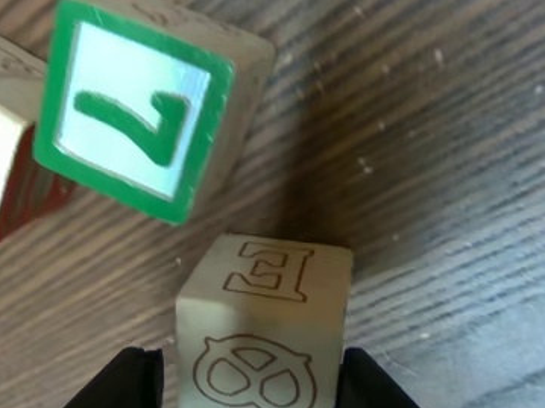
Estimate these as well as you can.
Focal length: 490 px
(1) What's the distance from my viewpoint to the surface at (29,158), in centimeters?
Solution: 8.9 cm.
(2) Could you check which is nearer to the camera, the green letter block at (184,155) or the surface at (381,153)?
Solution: The green letter block at (184,155).
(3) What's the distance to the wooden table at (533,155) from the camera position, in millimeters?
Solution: 96 mm.
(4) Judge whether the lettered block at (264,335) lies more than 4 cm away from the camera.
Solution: Yes.
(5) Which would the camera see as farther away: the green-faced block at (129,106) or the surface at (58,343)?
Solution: The surface at (58,343).
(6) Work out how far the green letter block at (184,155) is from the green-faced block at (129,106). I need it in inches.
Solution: 0.5 in.
